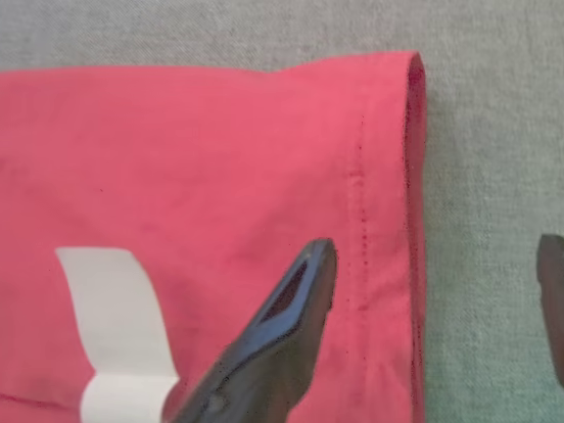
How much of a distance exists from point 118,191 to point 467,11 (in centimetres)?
13.6

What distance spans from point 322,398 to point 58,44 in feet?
0.58

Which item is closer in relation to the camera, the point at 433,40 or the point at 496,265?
the point at 496,265

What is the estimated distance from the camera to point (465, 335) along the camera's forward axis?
138 mm

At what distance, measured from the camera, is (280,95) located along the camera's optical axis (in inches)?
6.78

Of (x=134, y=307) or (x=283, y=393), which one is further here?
(x=134, y=307)

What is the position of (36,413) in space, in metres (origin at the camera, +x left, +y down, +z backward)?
(0.068, 0.058, -0.166)

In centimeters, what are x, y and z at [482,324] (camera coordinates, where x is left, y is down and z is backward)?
(-5.7, 3.3, -13.8)

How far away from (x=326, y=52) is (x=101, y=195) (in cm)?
8.9

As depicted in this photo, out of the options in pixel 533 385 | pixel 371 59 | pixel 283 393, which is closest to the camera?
pixel 283 393

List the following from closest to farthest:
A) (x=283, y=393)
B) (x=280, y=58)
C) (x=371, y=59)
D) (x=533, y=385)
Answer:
(x=283, y=393) < (x=533, y=385) < (x=371, y=59) < (x=280, y=58)

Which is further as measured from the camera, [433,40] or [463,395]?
[433,40]

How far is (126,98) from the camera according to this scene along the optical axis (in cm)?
19.5

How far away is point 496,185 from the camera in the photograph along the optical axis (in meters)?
0.15

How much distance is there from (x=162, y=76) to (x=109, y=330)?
9.4 cm

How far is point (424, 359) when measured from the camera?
0.460 feet

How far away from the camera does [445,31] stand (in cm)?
17.7

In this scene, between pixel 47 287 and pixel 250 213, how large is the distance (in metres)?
0.06

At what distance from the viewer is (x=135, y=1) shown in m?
0.23

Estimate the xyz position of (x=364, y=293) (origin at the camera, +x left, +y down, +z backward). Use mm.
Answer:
(-22, 23, -139)

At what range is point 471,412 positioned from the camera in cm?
13.1

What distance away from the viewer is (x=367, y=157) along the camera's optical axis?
143 millimetres

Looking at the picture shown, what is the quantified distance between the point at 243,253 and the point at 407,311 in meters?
0.05
